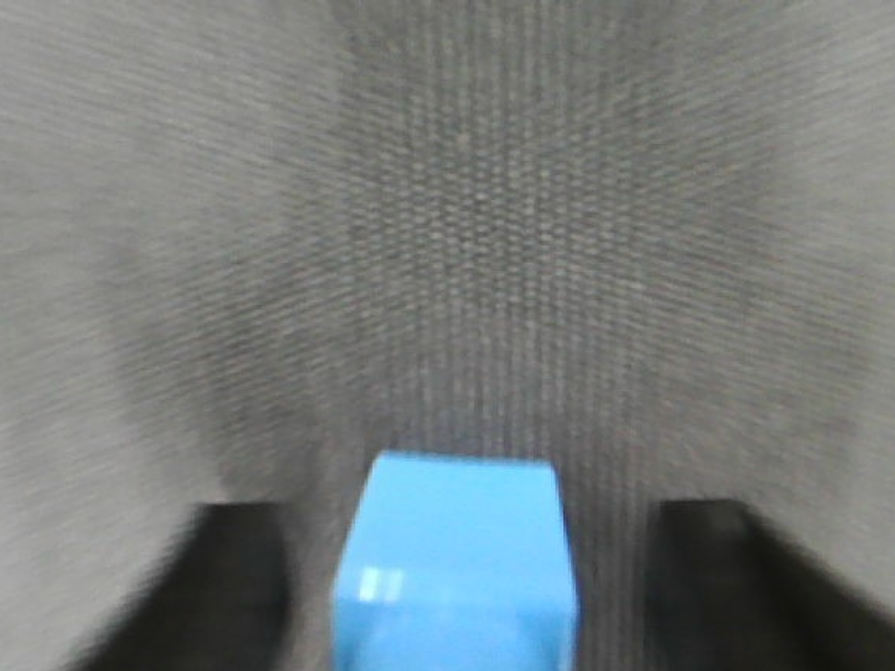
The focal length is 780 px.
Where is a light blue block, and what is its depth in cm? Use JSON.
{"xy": [457, 598], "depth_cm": 9.0}
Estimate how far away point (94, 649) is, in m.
0.080
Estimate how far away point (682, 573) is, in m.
0.099
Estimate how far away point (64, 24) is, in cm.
11.0
